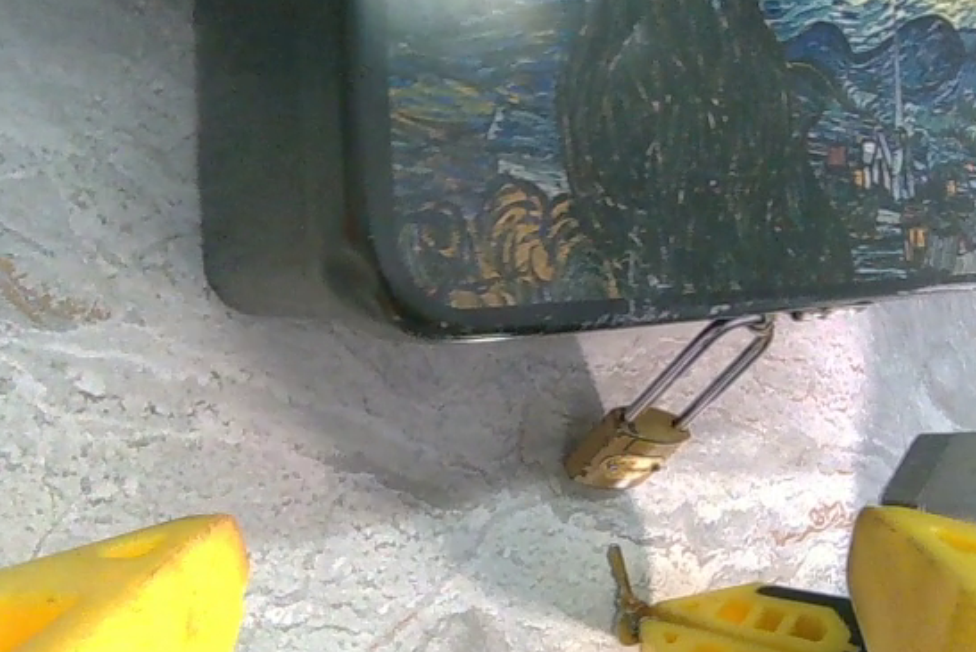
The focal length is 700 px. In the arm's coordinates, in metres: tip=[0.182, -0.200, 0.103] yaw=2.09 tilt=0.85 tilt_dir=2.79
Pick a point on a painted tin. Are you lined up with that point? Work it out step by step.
Painted tin: at (668, 90)
Where the gripper would land if lowered vertically: (281, 451)
Gap right in the picture: about 0.032 m
Gap up in the picture: about 0.069 m
Picture right, in the arm's axes = (cos(yaw), sin(yaw)) = (cos(2.09), sin(2.09)) = (-0.496, 0.868)
Picture up, in the arm's axes = (-sin(yaw), cos(yaw)) = (-0.868, -0.496)
Move = gap right * picture right + gap up * picture up = 0.032 * (-0.496, 0.868) + 0.069 * (-0.868, -0.496) = (-0.076, -0.006) m
Target = tip + move = (0.182, -0.200) + (-0.076, -0.006) = (0.106, -0.206) m
Distance to move = sqrt((-0.076)^2 + (-0.006)^2) = 0.076 m
Lined up (within 0.02 m)? 0.076 >= 0.02, so no
